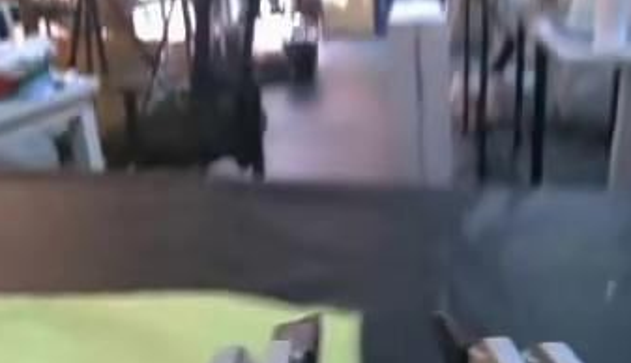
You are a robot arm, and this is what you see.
[request] From this vantage point, how far off is pixel (133, 139)? Roughly is fine.
[reply] From the lens, pixel (133, 139) is about 2.0 metres away.
[request] From this vantage point, how far off is pixel (330, 358)? Roughly is fine.
[reply] From the lens, pixel (330, 358) is about 0.3 metres away.
[request] From this vantage point, how far off is pixel (6, 6)? Roughly is fine.
[reply] From the lens, pixel (6, 6) is about 2.9 metres away.
[request] From this vantage point, how far off is pixel (427, 45)? Roughly is fine.
[reply] From the lens, pixel (427, 45) is about 1.2 metres away.
[request] From this vantage point, how far off is pixel (577, 148)? Roughly is fine.
[reply] From the lens, pixel (577, 148) is about 3.1 metres away.
